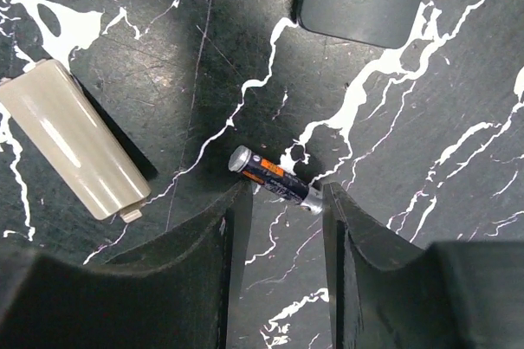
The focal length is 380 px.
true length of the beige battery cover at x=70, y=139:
2.4 in
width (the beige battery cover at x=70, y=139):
1.0 in
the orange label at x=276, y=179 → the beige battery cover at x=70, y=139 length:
2.9 in
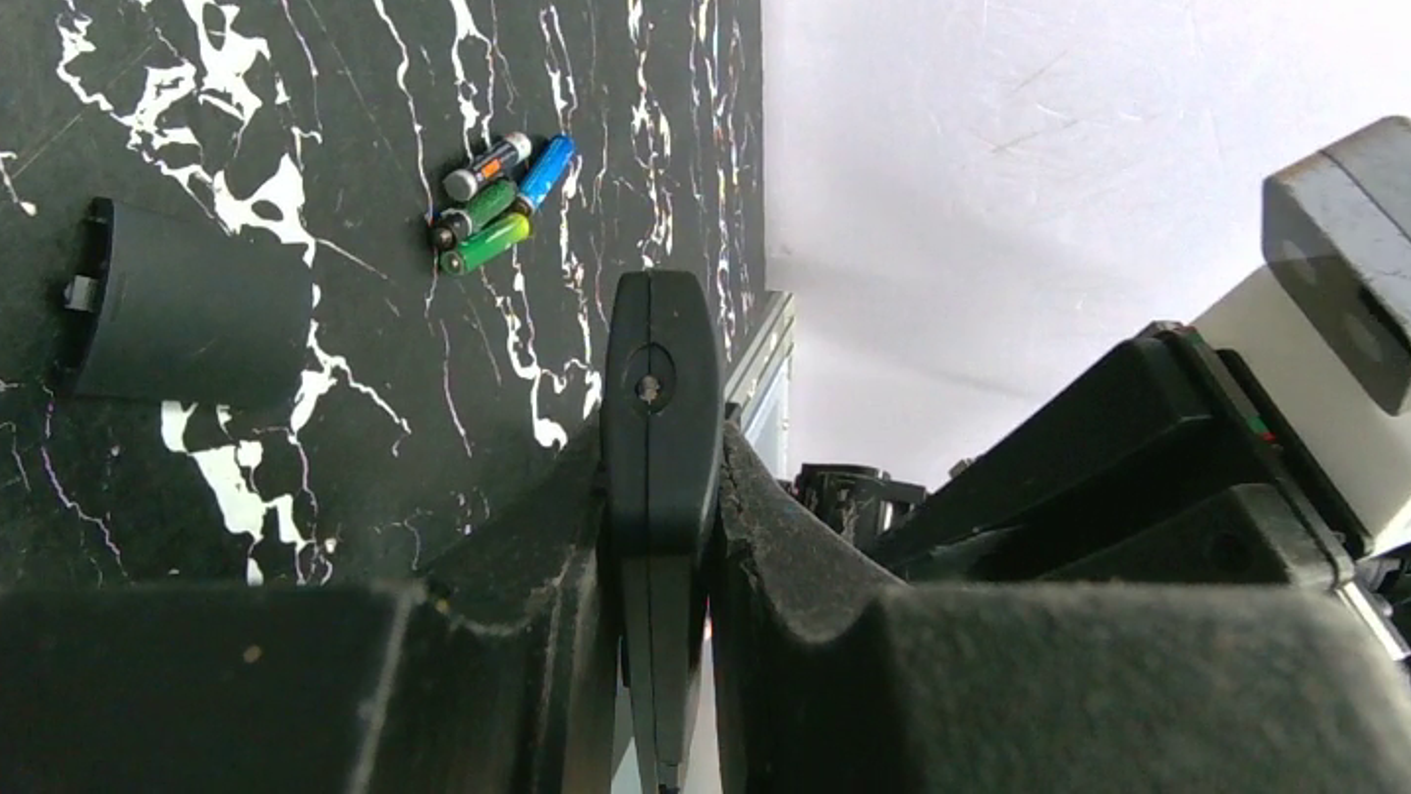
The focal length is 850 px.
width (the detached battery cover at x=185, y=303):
1.5 in
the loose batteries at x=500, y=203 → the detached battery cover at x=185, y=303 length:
4.8 in
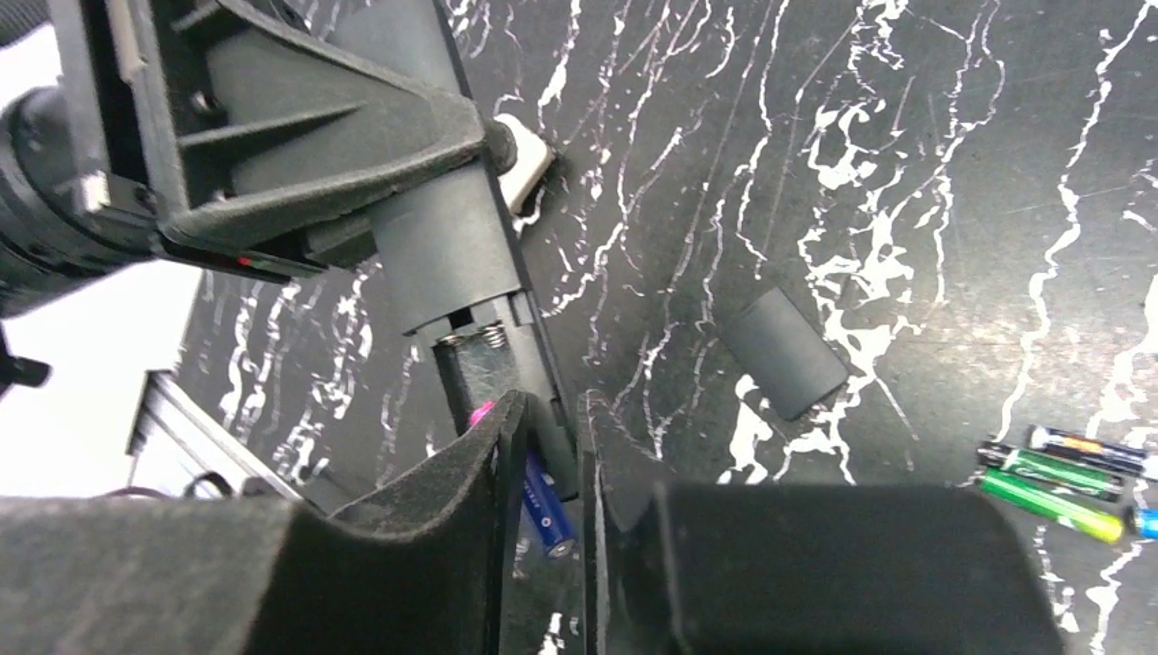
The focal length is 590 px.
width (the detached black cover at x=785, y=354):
1.5 in
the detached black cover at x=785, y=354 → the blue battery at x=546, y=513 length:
7.1 in
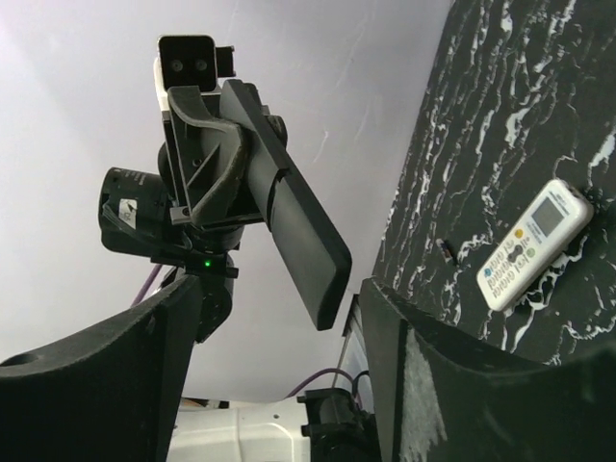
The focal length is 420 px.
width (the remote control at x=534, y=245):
1.8 in
